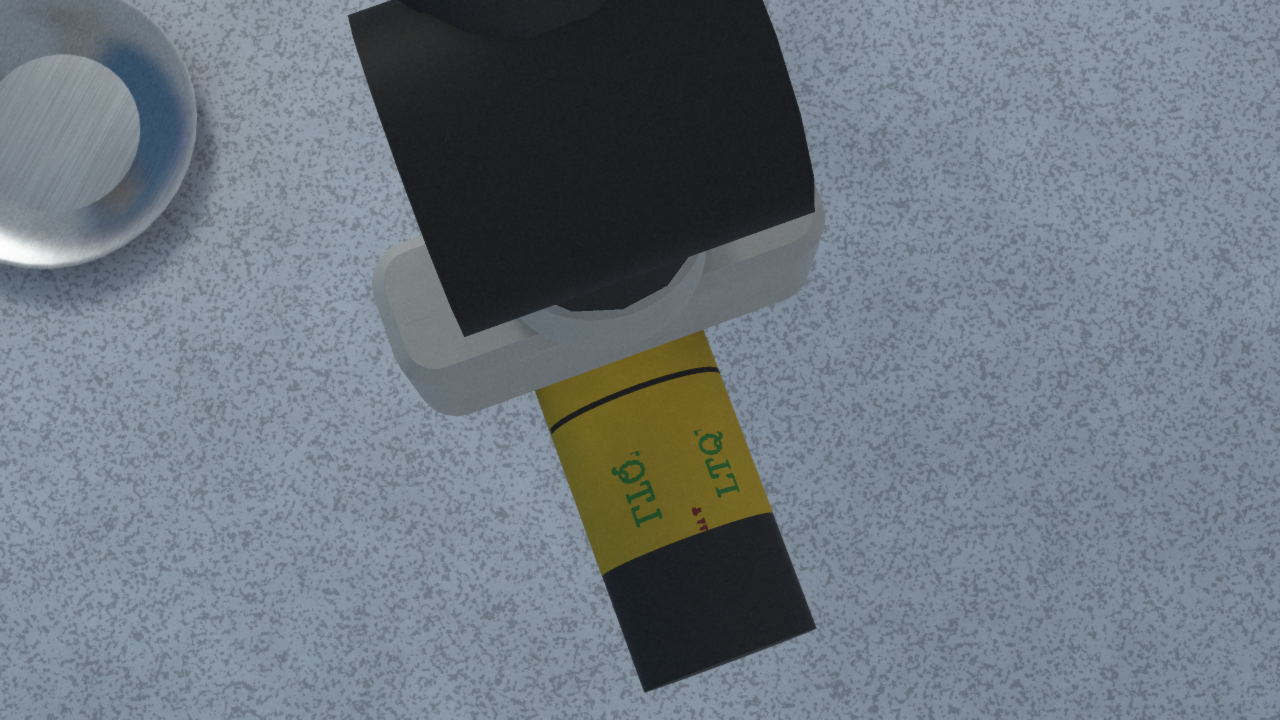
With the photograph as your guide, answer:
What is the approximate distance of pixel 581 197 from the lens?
1.264ft

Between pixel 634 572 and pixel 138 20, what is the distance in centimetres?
53.5

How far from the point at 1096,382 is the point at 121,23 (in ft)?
1.773

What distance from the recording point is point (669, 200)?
1.284ft

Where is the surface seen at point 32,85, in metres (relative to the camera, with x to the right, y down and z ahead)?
(-0.321, -0.145, 1.020)

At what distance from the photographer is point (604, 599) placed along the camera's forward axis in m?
0.978

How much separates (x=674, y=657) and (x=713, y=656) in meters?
0.013

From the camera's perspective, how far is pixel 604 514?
61.9 centimetres

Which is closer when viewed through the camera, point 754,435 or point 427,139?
point 427,139

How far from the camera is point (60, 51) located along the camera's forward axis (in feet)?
3.354

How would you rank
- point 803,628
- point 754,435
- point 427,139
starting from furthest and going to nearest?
point 754,435, point 803,628, point 427,139

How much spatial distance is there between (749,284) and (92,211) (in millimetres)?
563

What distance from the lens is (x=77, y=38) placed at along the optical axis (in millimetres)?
1020

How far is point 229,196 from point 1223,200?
519 mm

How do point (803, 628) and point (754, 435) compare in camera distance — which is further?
point (754, 435)

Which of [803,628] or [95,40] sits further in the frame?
[95,40]

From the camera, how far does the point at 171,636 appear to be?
3.208 ft

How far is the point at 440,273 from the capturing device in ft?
1.273

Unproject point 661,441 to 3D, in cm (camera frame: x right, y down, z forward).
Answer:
(0.7, 2.6, 61.3)

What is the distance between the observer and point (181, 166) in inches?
39.25

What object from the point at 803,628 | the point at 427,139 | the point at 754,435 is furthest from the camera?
the point at 754,435

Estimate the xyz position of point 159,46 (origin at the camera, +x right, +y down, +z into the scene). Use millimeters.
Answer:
(-251, -164, 1009)

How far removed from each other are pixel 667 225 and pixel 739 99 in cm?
3.0
